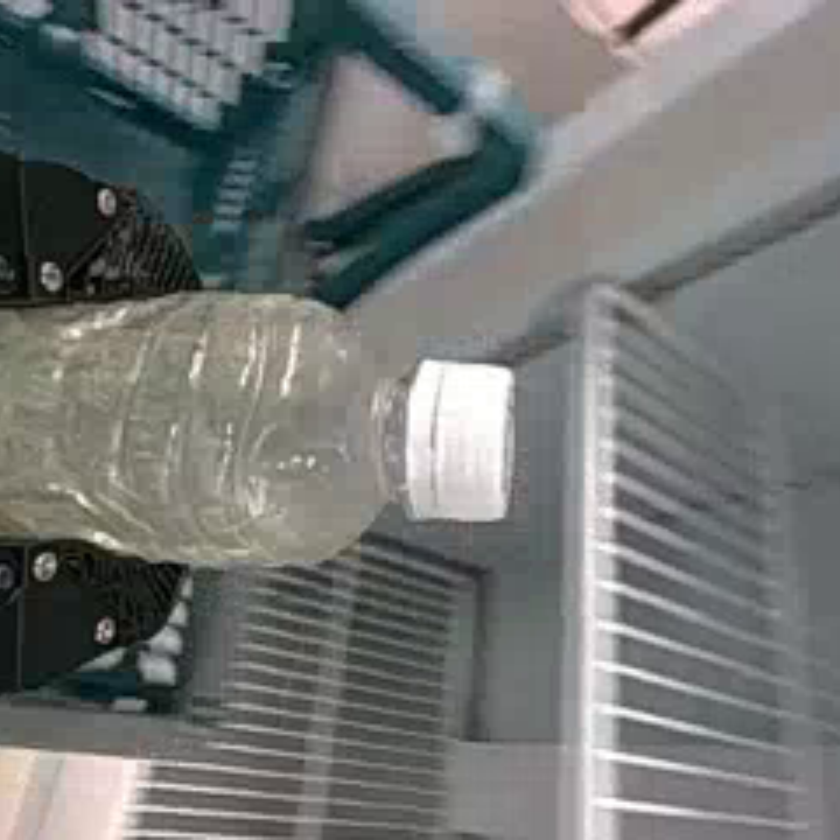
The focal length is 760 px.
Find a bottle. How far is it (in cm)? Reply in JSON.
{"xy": [180, 428], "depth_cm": 13.2}
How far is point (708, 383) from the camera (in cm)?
47.1
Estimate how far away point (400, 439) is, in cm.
13.9
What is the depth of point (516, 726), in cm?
78.8
